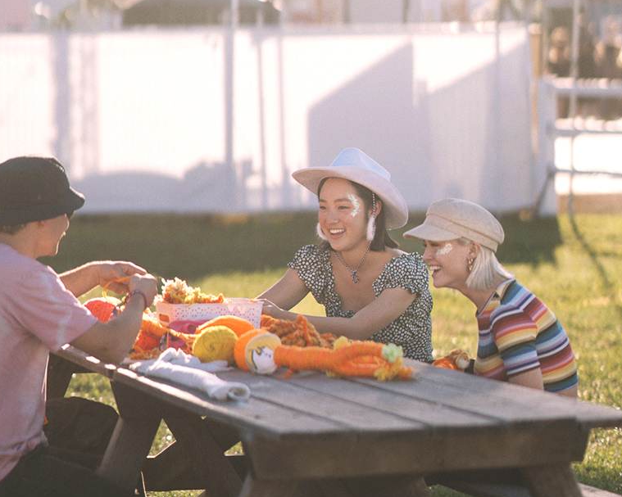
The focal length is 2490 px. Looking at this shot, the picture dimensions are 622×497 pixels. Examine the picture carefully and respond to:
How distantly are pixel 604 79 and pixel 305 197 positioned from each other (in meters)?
31.8

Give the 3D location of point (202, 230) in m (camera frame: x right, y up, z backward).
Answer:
(-1.19, 0.20, -27.26)

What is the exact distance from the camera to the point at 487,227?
8.70 metres

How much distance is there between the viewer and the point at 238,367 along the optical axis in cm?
767

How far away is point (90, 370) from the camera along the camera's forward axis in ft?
27.6

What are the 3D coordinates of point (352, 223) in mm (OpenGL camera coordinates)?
(163, 96, -9727)

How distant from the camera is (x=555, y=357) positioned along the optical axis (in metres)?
8.46

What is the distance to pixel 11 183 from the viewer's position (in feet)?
24.6

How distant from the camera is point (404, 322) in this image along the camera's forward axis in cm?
959

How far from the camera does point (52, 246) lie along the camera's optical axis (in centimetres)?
777

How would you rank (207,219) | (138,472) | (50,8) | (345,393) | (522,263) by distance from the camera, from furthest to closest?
(50,8) > (207,219) > (522,263) > (138,472) > (345,393)

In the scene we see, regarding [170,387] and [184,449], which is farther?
[184,449]

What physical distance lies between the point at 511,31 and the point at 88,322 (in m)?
21.4

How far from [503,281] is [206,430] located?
1.22m

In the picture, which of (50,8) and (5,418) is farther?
(50,8)

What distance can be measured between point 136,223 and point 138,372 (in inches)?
822

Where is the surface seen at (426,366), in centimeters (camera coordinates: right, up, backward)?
(36, -37, -771)

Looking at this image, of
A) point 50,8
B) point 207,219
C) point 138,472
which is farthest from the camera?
point 50,8

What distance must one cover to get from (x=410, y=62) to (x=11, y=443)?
20.5m

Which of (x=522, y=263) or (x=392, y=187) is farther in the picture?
(x=522, y=263)

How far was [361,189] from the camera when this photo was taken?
9757 mm

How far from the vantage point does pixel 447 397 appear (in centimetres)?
678

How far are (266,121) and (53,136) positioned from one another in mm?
2337
